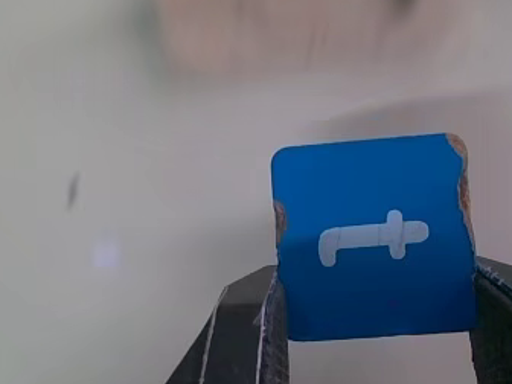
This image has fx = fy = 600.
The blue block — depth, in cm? 9.2
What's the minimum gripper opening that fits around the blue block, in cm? 2.9
